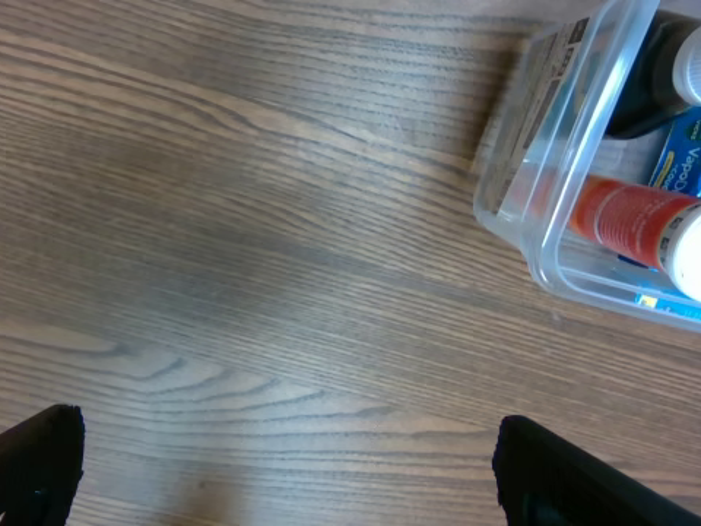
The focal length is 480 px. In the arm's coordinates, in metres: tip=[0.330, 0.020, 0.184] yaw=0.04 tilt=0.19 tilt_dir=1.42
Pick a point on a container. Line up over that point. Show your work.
Container: pixel (546, 146)
Where the gripper would land: (275, 236)
Error right in the picture ~ 0.112 m
Error up in the picture ~ 0.054 m
Picture right, in the arm's axes = (cos(yaw), sin(yaw)) = (cos(0.04), sin(0.04)) = (0.999, 0.040)
Picture up, in the arm's axes = (-sin(yaw), cos(yaw)) = (-0.040, 0.999)
Move = error right * picture right + error up * picture up = 0.112 * (0.999, 0.040) + 0.054 * (-0.040, 0.999) = (0.110, 0.058) m
New position = tip + move = (0.330, 0.020) + (0.110, 0.058) = (0.440, 0.078) m
Length of the move = sqrt(0.110**2 + 0.058**2) = 0.124 m
Lined up before moving (within 0.02 m)? 0.124 >= 0.02, so no
